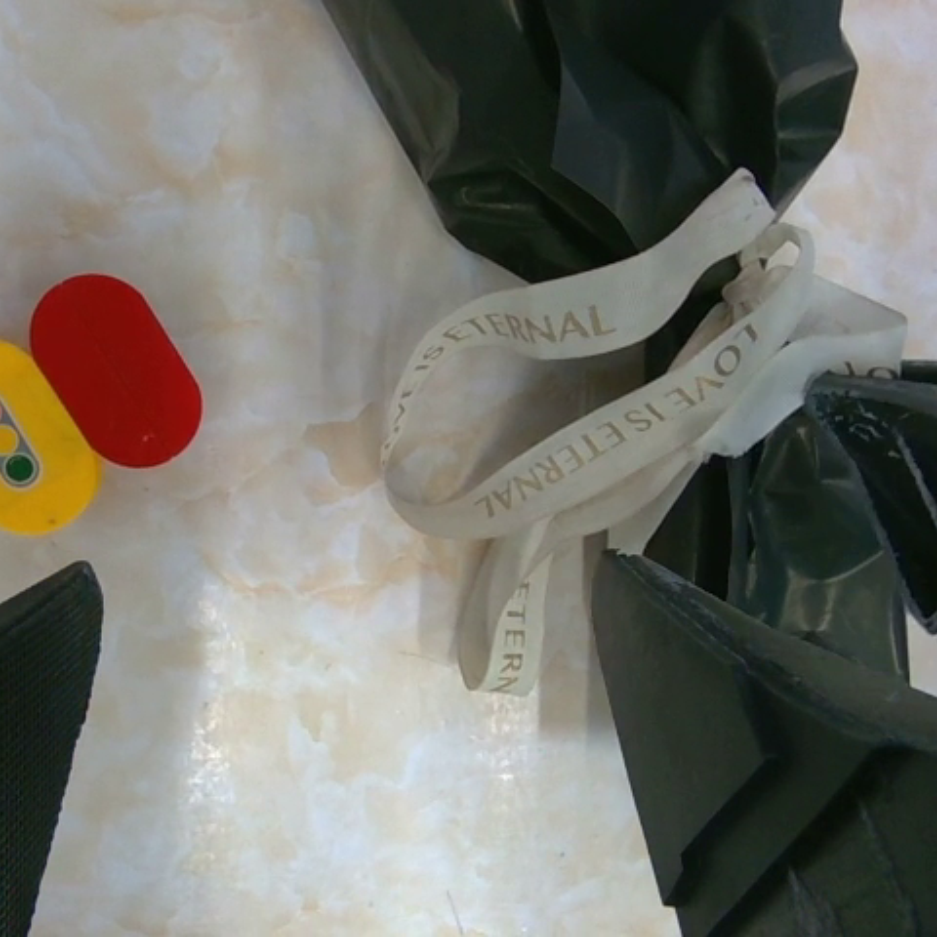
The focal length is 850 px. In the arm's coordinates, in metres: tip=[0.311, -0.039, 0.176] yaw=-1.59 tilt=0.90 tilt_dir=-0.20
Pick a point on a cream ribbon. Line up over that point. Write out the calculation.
Cream ribbon: at (789, 330)
Going straight down, the gripper lands at: (259, 525)
Offset right in the picture ≈ 0.147 m
Offset up in the picture ≈ 0.062 m
Picture right, in the arm's axes = (cos(yaw), sin(yaw)) = (cos(-1.59), sin(-1.59)) = (-0.019, -1.000)
Picture up, in the arm's axes = (-sin(yaw), cos(yaw)) = (1.000, -0.019)
Move = offset right × picture right + offset up × picture up = 0.147 × (-0.019, -1.000) + 0.062 × (1.000, -0.019) = (0.059, -0.148) m
New position = tip + move = (0.311, -0.039) + (0.059, -0.148) = (0.370, -0.187) m
Length of the move = √(0.059² + (-0.148)²) = 0.159 m
Lined up before moving (within 0.02 m)? 0.159 ≥ 0.02, so no
